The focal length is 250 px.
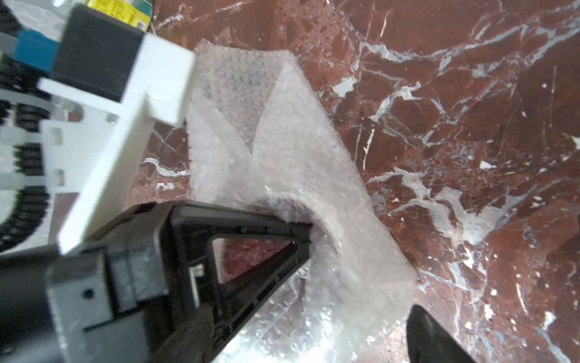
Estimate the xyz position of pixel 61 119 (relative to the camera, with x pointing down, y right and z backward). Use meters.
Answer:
(-0.026, -0.101, -0.119)

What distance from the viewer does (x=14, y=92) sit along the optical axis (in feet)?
0.367

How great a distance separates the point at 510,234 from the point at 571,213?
3.2 cm

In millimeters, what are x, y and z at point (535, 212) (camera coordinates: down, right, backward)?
(17, 150, -144)

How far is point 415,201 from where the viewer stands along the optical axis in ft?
0.589

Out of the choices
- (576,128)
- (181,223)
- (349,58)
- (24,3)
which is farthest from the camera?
(24,3)

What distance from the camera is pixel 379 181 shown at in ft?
0.635

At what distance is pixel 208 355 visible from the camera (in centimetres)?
9.5

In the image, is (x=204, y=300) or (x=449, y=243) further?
(x=449, y=243)

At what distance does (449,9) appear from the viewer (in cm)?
17.1

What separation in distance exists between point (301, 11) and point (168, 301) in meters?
0.245

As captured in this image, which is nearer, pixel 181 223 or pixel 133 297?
pixel 133 297

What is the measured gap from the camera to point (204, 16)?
31.1 cm

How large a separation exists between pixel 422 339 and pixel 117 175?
0.424 feet

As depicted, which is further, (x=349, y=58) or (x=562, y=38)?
(x=349, y=58)

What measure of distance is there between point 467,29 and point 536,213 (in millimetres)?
122

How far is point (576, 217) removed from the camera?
13.4 cm

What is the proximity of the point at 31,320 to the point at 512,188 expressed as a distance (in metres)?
0.241

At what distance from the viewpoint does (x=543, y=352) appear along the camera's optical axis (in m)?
0.141

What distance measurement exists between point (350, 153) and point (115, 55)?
160 mm

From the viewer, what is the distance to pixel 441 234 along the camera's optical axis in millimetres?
170

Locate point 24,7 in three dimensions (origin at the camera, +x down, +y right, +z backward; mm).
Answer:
(-291, -471, -472)

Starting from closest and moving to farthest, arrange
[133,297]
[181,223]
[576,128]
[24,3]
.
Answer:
[133,297], [181,223], [576,128], [24,3]
